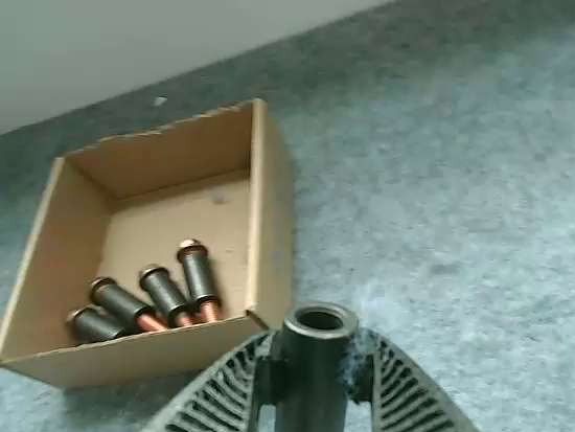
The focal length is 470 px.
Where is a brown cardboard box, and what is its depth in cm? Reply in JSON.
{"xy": [207, 178], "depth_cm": 34.5}
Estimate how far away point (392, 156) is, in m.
0.310
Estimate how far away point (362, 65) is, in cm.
36.8
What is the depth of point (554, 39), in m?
0.325
